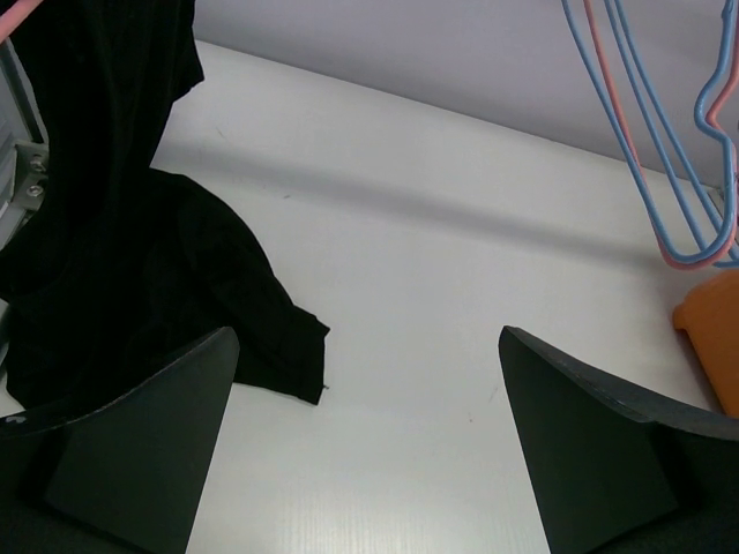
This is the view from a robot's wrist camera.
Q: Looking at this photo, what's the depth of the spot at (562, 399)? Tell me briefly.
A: 102mm, roughly.
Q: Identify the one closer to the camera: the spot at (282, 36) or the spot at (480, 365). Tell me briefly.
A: the spot at (480, 365)
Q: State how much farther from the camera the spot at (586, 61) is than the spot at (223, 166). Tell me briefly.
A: Estimated 152mm.
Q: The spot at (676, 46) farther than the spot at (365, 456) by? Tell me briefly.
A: Estimated 277mm.
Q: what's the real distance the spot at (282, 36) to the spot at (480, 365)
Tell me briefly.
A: Somewhere around 537mm.
